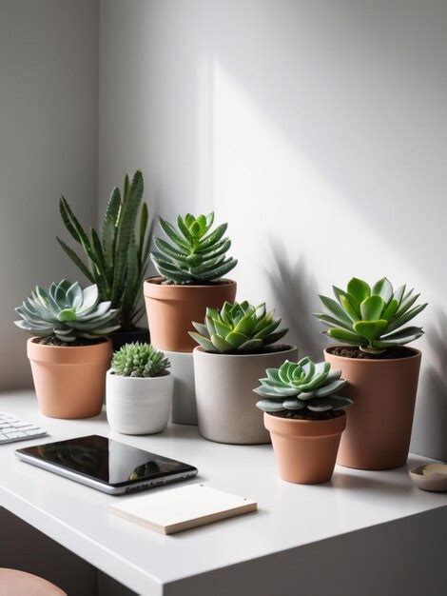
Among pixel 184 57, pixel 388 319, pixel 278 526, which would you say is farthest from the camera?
pixel 184 57

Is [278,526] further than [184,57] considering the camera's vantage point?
No

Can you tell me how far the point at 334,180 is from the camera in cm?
143

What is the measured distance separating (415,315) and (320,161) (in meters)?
0.34

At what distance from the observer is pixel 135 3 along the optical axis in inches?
71.9

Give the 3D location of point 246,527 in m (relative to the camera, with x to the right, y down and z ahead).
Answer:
(0.03, 0.27, 1.05)

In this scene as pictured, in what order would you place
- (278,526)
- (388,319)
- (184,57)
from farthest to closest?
(184,57) > (388,319) > (278,526)

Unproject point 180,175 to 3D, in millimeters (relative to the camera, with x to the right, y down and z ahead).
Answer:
(-85, -240, 1761)

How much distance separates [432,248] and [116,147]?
0.85 m

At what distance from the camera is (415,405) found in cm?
131

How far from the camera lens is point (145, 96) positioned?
1.82 m

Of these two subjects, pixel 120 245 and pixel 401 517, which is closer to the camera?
pixel 401 517

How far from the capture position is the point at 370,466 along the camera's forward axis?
50.1 inches

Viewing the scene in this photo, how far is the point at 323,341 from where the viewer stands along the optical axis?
4.83 feet

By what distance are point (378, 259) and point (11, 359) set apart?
87cm

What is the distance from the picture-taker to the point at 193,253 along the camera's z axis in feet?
4.97

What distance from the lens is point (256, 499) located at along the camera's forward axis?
45.6 inches

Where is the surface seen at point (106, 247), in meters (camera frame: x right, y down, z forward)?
(-0.23, -0.10, 1.78)

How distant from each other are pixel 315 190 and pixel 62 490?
0.63m

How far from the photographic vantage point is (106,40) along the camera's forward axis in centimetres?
191

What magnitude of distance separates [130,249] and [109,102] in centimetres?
36

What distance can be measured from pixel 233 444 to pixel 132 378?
19cm

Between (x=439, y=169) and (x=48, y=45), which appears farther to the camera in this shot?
(x=48, y=45)
